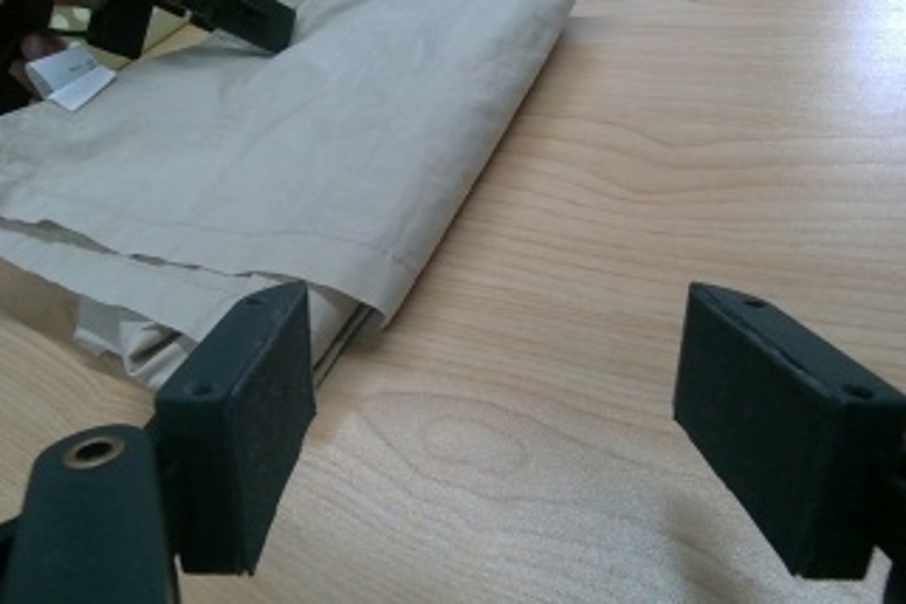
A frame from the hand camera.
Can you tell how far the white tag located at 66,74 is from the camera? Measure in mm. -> 260 mm
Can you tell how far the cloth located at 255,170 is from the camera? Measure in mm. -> 208 mm
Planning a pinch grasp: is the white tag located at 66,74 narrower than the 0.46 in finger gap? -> No
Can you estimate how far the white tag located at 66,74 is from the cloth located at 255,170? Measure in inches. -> 4.8 in
